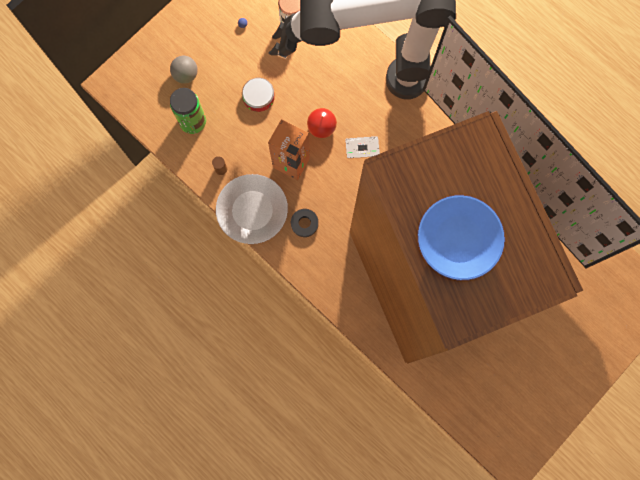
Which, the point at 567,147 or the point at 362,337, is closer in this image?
the point at 567,147

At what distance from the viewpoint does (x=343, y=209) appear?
192.7 centimetres

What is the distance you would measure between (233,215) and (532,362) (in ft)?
2.743

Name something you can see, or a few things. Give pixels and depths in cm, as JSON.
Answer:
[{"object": "plate", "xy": [251, 209], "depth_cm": 192.2}]

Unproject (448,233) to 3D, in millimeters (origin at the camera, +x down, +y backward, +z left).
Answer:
(-11, -1307, -225)

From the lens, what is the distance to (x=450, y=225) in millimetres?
1310

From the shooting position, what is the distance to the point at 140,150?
9.178ft

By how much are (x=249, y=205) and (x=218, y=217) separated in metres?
0.086

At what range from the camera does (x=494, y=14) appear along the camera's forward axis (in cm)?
300.7

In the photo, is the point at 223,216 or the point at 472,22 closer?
the point at 223,216

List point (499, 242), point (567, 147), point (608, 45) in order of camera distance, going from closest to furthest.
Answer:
point (499, 242) < point (567, 147) < point (608, 45)

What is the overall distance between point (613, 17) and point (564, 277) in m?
2.103

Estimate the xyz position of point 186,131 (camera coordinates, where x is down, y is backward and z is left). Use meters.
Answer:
(-0.283, -1.949, 0.348)

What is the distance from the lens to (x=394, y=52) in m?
2.015

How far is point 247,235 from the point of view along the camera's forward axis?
6.235 ft

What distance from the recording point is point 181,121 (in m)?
1.877

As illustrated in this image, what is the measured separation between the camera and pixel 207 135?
1.965 m

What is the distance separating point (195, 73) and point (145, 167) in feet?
3.257
